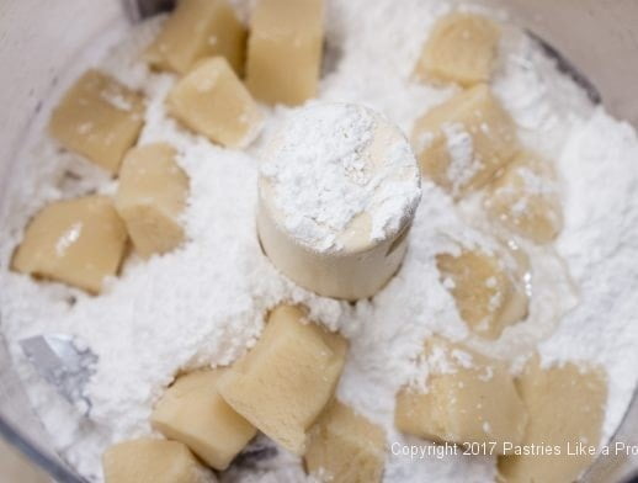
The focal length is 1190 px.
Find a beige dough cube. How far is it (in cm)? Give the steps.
Location: (286, 377)
Opposite edges: (262, 431), (310, 322)
Size in the image = sqrt((310 - 262)^2 + (431 - 322)^2) = 119 px
Physical size: about 3.2 cm
Distance from the camera = focal length * physical size / size in the image = 1190 * 3.2 / 119 = 32.0 cm
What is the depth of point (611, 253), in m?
0.356
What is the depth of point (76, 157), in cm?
37.7
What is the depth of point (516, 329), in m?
0.348
